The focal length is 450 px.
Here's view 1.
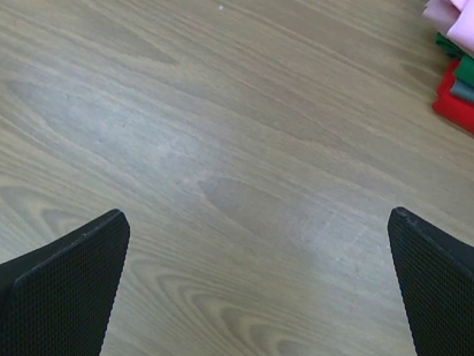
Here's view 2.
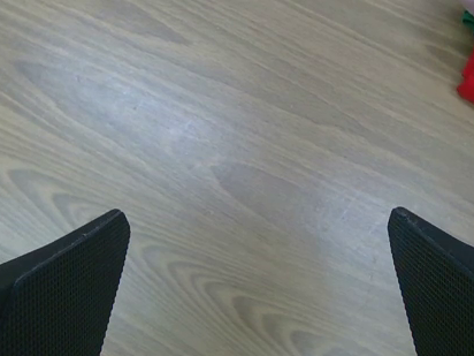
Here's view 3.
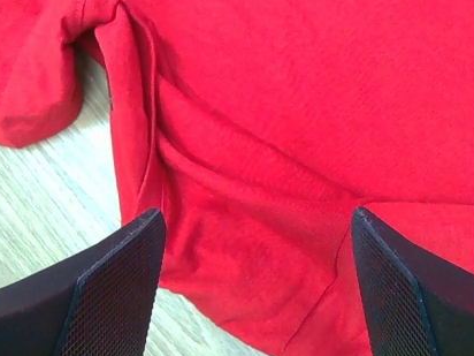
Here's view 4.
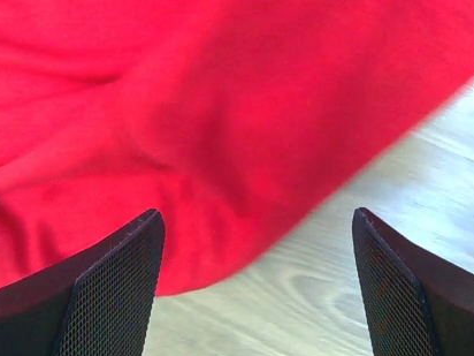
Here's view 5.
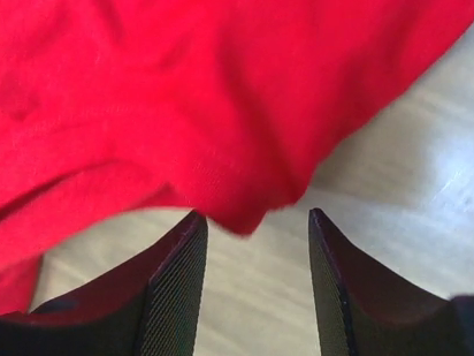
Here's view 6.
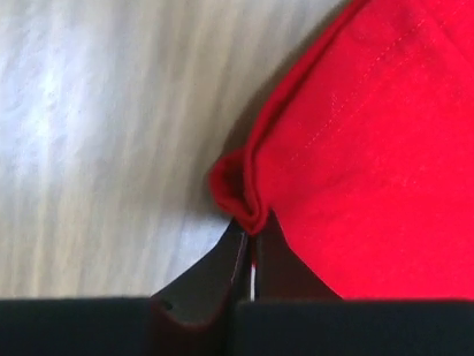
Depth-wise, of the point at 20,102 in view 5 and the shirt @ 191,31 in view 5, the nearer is the shirt @ 191,31 in view 5.
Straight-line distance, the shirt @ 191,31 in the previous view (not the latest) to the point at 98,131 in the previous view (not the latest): 5.2 centimeters.
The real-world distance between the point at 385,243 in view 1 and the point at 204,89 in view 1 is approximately 16.5 centimeters.
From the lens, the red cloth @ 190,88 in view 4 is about 18.6 centimeters away.
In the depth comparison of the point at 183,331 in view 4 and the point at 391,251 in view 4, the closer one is the point at 391,251 in view 4.
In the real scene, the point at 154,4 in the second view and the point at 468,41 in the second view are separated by 22.1 centimeters, point to point.
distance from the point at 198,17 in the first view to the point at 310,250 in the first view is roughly 18.7 centimeters
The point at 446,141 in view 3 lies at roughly 24.4 centimeters from the camera.
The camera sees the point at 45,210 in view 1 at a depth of 31.6 centimeters.
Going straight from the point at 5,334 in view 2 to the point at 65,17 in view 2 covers 28.9 centimeters.
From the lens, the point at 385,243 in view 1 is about 29.7 centimeters away.
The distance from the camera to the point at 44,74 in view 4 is 22.3 centimeters.
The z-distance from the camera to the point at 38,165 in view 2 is 31.4 centimeters.
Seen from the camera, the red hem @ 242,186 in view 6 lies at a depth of 14.3 centimeters.
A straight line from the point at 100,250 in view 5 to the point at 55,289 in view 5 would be 4.4 centimeters long.
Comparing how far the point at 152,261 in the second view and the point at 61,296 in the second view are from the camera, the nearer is the point at 61,296 in the second view.
